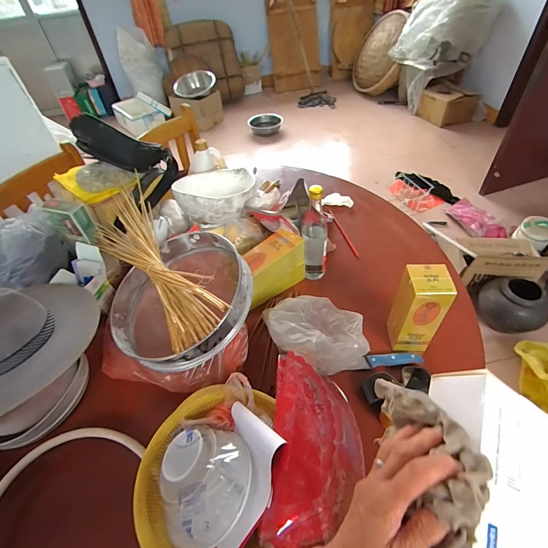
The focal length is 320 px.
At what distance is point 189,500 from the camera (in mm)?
452

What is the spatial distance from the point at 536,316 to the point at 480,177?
138.5 centimetres

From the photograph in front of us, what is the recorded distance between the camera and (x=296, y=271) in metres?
0.823

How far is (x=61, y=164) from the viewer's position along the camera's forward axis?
115.0cm

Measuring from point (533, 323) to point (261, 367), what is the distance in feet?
4.336

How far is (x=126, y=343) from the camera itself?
0.674 metres

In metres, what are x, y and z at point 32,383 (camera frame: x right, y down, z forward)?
(-0.421, 0.190, 0.557)

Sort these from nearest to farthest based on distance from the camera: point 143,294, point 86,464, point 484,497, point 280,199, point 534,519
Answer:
point 484,497
point 534,519
point 86,464
point 143,294
point 280,199

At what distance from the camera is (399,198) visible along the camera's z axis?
216.9 cm

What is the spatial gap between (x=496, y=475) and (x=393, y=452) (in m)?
0.080

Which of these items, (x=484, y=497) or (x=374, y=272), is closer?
(x=484, y=497)

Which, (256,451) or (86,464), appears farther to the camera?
(86,464)

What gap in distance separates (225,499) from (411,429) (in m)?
0.292

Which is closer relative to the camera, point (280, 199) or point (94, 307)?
point (94, 307)

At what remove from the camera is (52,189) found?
1.165 metres

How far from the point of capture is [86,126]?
0.915m

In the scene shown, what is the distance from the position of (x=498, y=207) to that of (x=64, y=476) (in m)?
2.405

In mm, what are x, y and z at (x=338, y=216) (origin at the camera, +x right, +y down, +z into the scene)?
(209, -187, 1036)

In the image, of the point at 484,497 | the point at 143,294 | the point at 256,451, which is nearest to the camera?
the point at 484,497

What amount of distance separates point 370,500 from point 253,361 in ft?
1.538

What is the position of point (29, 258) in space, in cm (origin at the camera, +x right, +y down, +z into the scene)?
(-63.5, -4.1, 83.0)

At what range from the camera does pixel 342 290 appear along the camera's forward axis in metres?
0.879

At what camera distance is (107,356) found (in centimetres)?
70.2
